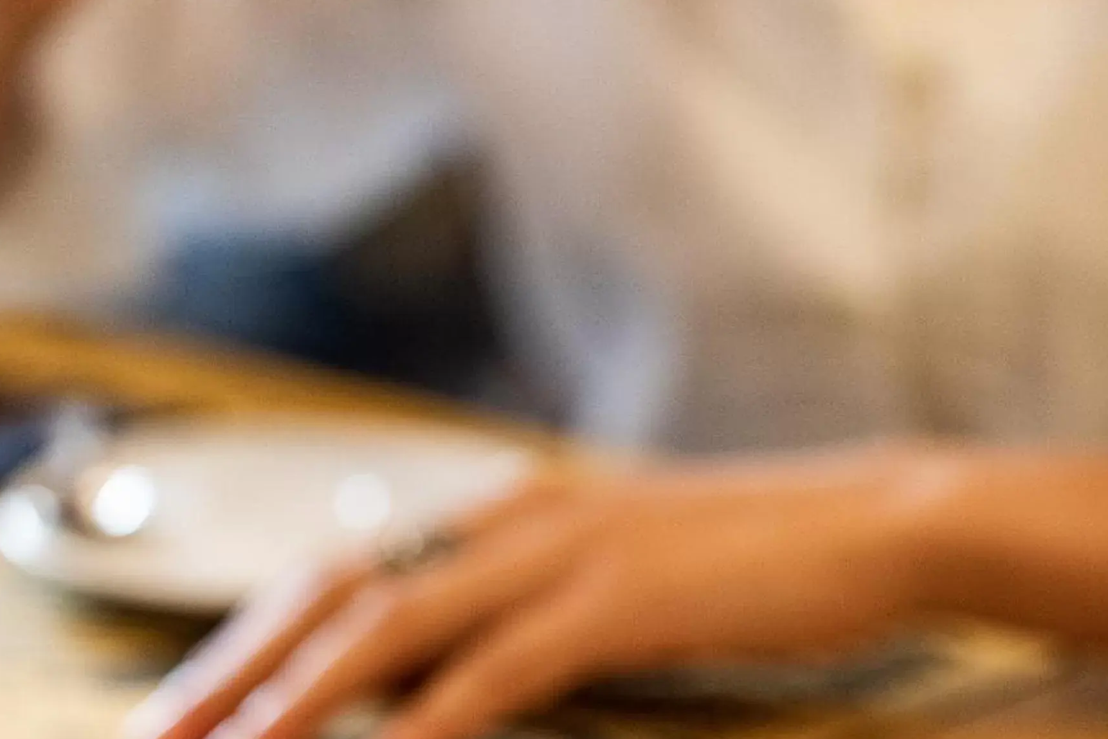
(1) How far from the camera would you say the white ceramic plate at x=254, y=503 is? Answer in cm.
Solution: approximately 100.8 cm
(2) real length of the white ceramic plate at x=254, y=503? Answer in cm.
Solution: approximately 15.6 cm
